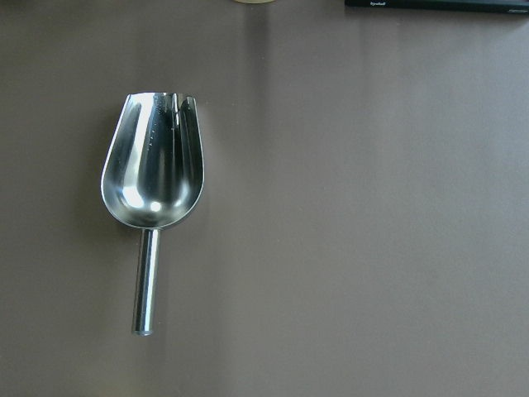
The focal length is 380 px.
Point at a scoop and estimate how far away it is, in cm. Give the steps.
Position in the image: (154, 165)
Opposite edges: (102, 195), (180, 220)
Apparent size = √((180 - 102)² + (220 - 195)²) = 82 px
Actual size ≈ 7.6 cm
Distance from the camera = focal length · actual size / apparent size = 380 · 7.6 / 82 = 35.2 cm
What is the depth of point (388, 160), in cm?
39.4
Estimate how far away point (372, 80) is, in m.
0.399
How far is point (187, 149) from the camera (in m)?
0.384
